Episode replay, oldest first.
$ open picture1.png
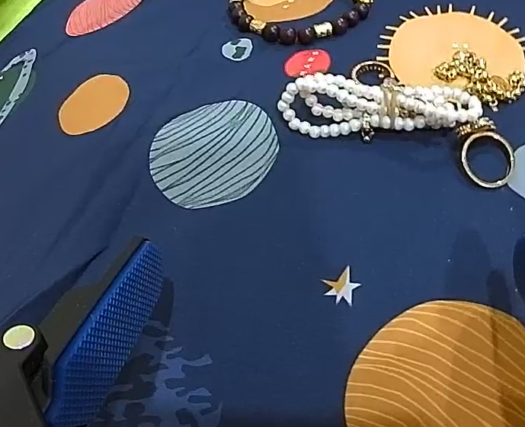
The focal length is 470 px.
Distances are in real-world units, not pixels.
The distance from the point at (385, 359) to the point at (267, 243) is 5 centimeters.
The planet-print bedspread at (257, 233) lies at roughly 15 centimeters from the camera.
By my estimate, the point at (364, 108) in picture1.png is 15 centimeters from the camera.
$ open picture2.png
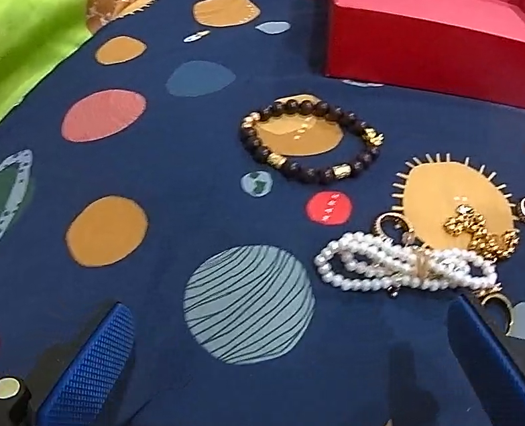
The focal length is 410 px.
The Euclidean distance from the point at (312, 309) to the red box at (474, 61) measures 18 centimeters.
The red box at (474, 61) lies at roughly 21 centimeters from the camera.
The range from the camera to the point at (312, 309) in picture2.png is 15 centimeters.
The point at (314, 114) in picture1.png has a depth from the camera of 17 centimeters.
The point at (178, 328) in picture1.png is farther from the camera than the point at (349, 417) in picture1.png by 2 centimeters.
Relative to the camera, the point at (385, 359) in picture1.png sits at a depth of 12 centimeters.
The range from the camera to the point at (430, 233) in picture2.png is 17 centimeters.
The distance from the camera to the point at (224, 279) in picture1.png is 14 centimeters.
